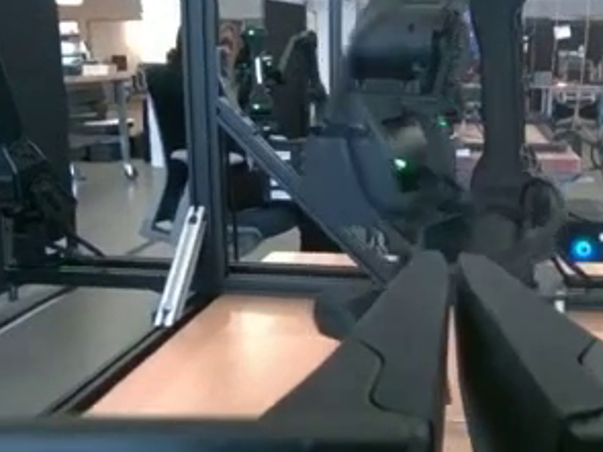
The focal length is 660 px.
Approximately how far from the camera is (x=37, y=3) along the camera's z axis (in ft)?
8.240

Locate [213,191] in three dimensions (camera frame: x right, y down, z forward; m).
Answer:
(-0.101, -0.042, 0.801)

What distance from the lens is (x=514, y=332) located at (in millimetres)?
73

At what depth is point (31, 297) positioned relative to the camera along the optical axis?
3000 mm

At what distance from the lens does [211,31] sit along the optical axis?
75.9 cm

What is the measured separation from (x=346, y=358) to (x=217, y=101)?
0.735 m

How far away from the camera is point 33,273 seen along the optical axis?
0.924m

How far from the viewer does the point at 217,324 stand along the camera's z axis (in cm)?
75.5

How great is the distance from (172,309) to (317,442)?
0.735 m

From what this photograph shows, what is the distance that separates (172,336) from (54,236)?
29.1cm

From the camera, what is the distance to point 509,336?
0.072 m

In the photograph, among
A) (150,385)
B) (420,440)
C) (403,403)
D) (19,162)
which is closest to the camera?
(420,440)

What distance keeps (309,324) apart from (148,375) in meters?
0.179

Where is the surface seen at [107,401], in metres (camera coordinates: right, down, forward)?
(-0.164, 0.150, 0.603)

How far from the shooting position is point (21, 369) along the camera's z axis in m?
2.410

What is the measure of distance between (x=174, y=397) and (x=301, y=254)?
37.2 centimetres

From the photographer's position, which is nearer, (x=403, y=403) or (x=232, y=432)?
(x=232, y=432)

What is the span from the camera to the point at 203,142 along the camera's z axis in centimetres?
78.7

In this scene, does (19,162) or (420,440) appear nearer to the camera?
(420,440)

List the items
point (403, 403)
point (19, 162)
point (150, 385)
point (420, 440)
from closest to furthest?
point (420, 440) < point (403, 403) < point (150, 385) < point (19, 162)

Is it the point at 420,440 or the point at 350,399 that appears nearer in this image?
the point at 420,440

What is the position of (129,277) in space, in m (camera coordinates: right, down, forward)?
(-0.213, 0.062, 0.872)

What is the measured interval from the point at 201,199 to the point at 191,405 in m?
0.284
